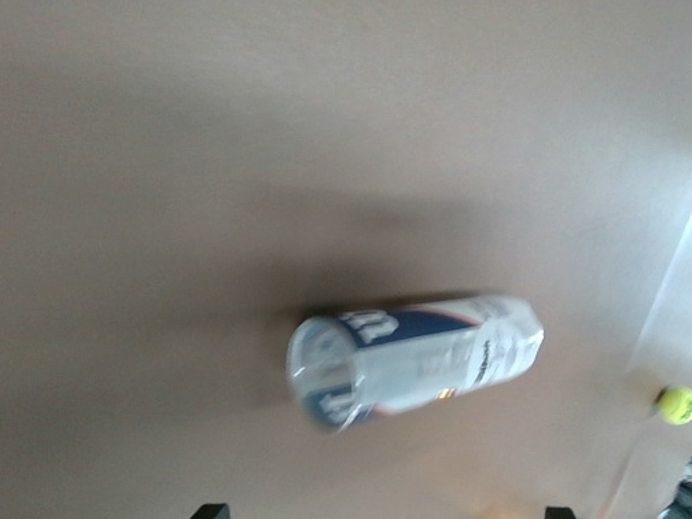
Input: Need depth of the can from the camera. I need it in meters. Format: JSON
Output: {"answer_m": 0.353}
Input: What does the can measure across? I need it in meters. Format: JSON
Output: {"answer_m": 0.069}
